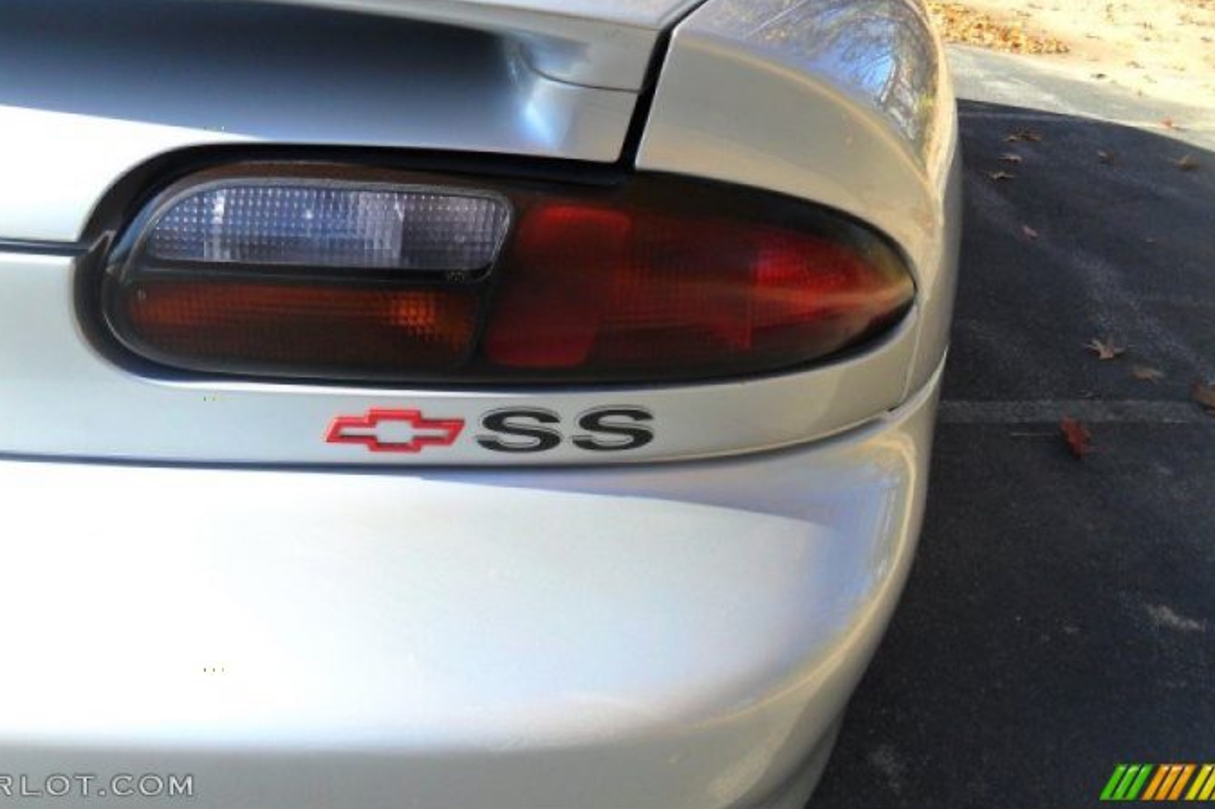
What's the depth to the red taillight lens @ (506, 284) in cm? Tell me briefly. Answer: Looks like 107.6 cm.
what depth is point (827, 537) at
Answer in cm. Tell me briefly. Answer: About 110.9 cm from the camera.
Work out how far the red chevrolet bowtie logo @ (394, 430) is from the camera's viewpoint. Answer in cm. Tell me briefly. Answer: It's roughly 107.3 cm from the lens.
quick q: point (473, 307) under 160 cm from the cam? Answer: Yes.
what is distance of point (177, 531) to the camera
Answer in cm. Tell me briefly. Answer: About 104.5 cm.
Q: distance between the red chevrolet bowtie logo @ (394, 430) and point (827, 537) in cm? Tell me briefly. Answer: Roughly 29.6 cm.
How much distance separates the camera from point (546, 537) in cm? Tell me briefly. Answer: It's 106.3 cm away.
